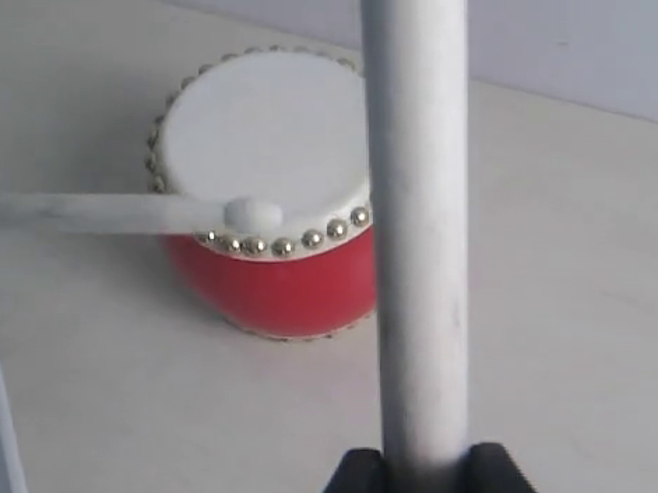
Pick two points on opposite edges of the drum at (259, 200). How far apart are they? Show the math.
True size ≈ 14.1 cm
Opposite edges: (251, 50), (267, 335)
Apparent size = sqrt((267 - 251)^2 + (335 - 50)^2) = 285 px
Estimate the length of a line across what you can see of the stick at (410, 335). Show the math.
True size ≈ 1.2 cm
Opposite edges: (380, 335), (465, 335)
Apparent size = 465 - 380 = 85 px
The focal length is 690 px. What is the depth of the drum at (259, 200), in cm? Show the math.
Depth = focal length * true size / apparent size = 690 * 14.1 / 285 = 34.1 cm
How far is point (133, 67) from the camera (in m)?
0.478
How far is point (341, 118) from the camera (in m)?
0.322
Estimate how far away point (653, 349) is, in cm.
38.8
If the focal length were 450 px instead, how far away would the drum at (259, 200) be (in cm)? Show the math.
Depth = focal length * true size / apparent size = 450 * 14.1 / 285 = 22.3 cm
